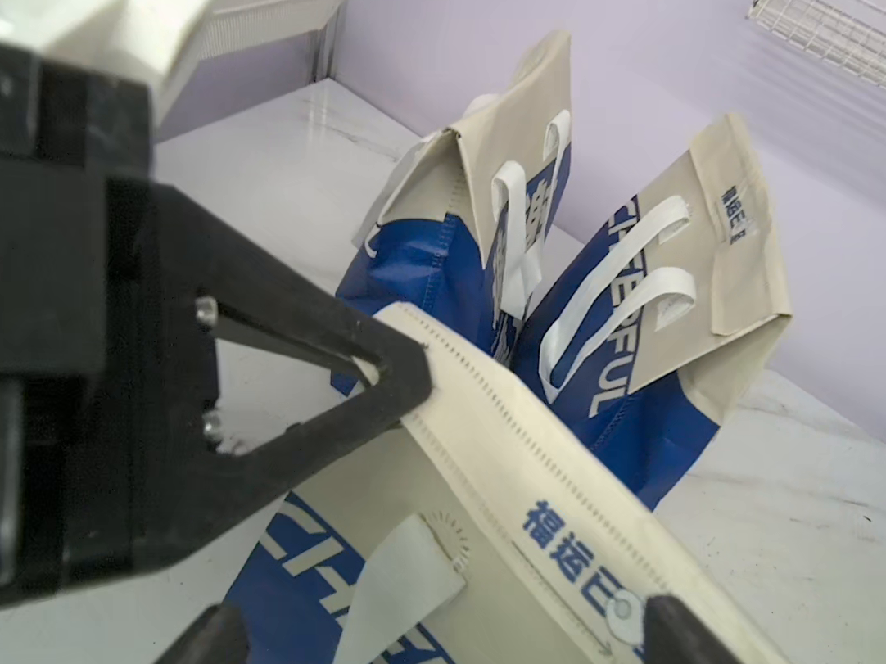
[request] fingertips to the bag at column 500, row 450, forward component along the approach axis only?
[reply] About 5.6 cm along the axis.
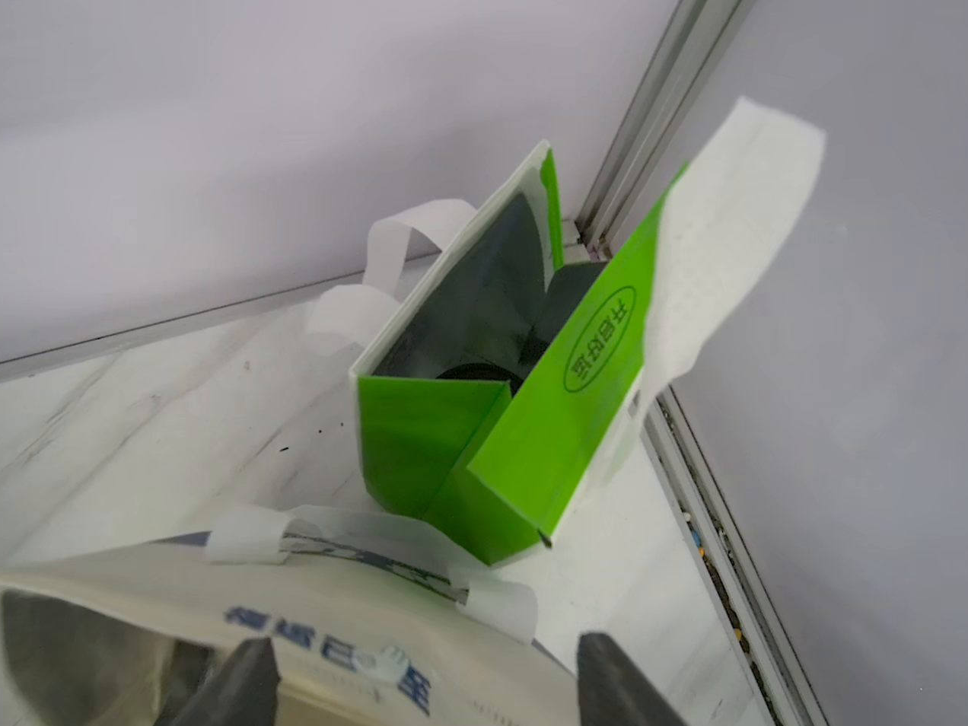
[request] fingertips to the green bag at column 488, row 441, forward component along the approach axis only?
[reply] About 6.3 cm along the axis.
